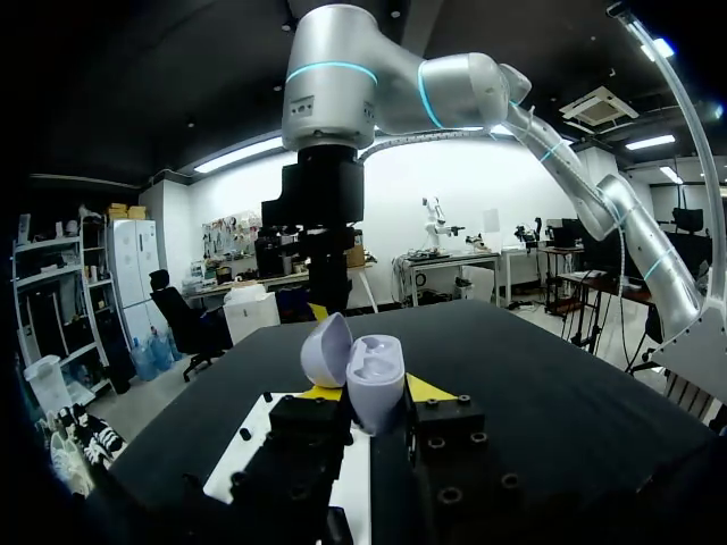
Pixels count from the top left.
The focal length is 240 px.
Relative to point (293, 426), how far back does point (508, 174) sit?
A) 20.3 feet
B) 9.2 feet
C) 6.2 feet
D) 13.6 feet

B

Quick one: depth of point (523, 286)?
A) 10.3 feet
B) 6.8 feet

A

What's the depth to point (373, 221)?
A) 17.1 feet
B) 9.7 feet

B

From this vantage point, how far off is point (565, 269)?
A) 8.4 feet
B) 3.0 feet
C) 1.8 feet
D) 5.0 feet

A

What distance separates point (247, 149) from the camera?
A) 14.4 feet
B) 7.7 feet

B

